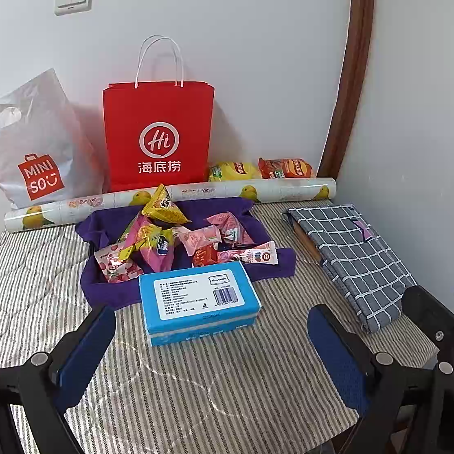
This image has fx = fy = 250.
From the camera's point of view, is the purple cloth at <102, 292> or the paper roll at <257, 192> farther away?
The paper roll sits farther back.

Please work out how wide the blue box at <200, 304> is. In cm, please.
roughly 9.9 centimeters

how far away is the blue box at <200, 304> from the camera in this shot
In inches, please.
Looks like 12.6 inches.

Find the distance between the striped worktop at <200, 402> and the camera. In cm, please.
About 27.0 centimeters from the camera.

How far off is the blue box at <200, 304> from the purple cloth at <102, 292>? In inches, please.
Roughly 5.9 inches in a straight line.

